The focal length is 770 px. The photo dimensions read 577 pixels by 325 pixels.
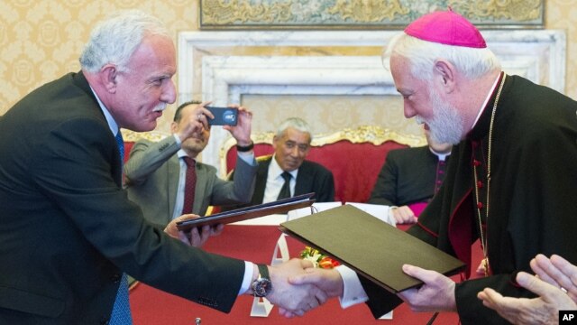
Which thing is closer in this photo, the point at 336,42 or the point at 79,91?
the point at 79,91

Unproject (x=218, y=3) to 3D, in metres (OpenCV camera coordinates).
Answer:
(-0.53, -1.20, 5.81)

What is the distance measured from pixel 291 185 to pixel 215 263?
2856 millimetres

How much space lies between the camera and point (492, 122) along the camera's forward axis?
224 cm

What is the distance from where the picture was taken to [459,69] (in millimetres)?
2256

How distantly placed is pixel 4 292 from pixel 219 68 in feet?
13.0

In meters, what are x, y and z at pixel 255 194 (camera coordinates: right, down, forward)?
(-0.21, 0.20, 4.93)

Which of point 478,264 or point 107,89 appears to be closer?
point 107,89

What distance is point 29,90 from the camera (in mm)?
6090

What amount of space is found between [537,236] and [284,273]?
2.54 ft

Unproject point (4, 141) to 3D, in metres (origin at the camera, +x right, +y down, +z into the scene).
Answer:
(-0.76, -0.06, 2.07)

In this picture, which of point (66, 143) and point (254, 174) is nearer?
point (66, 143)

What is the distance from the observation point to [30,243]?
204 centimetres

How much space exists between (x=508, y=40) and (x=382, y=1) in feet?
3.12

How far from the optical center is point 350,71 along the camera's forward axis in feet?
18.7

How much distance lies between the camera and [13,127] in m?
2.07

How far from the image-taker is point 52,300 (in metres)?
2.03

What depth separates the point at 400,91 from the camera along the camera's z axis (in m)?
2.36

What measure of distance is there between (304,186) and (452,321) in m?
2.47

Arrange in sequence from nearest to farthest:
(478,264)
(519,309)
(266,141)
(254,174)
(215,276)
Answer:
(519,309), (215,276), (478,264), (254,174), (266,141)

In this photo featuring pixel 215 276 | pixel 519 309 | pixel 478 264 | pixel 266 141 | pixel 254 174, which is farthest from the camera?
pixel 266 141

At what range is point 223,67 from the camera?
582cm

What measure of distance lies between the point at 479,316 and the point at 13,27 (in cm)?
501
